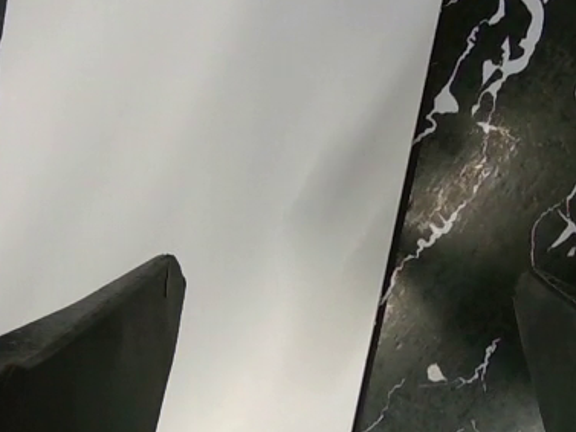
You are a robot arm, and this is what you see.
- Pixel <497, 34> is how far from the camera, in mm? Digits only.
= 166
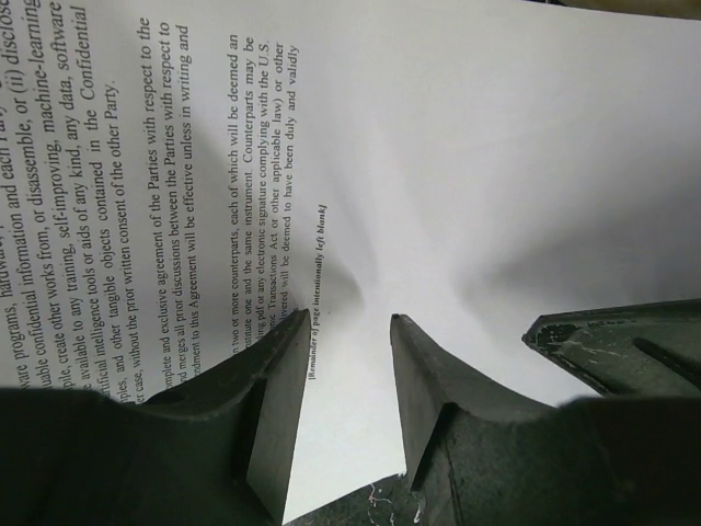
- Pixel <43, 132> is how far from the camera, in mm? Digits only.
= 92
